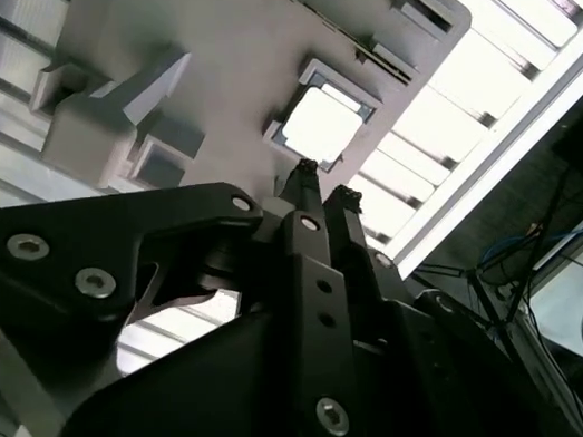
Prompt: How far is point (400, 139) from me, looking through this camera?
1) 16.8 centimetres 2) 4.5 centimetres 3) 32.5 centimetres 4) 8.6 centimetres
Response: 3)

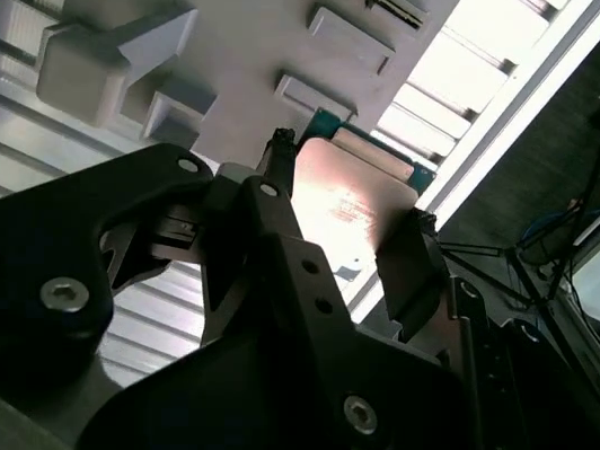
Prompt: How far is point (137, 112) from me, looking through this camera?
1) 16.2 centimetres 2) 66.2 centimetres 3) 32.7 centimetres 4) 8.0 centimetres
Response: 3)

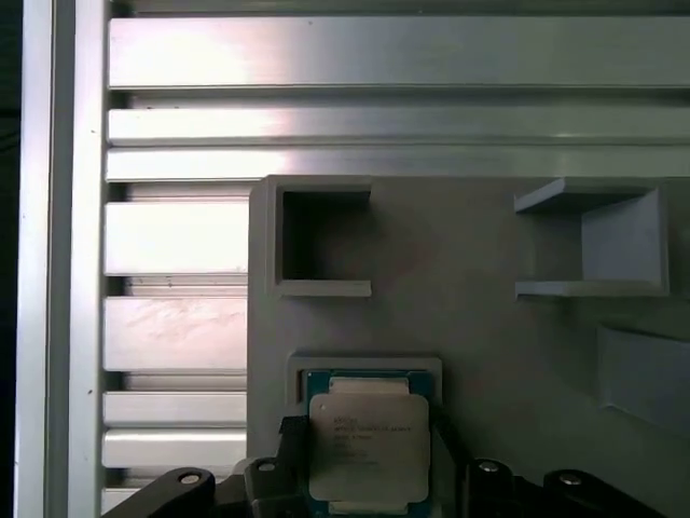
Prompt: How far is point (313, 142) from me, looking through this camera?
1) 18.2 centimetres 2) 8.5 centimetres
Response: 1)

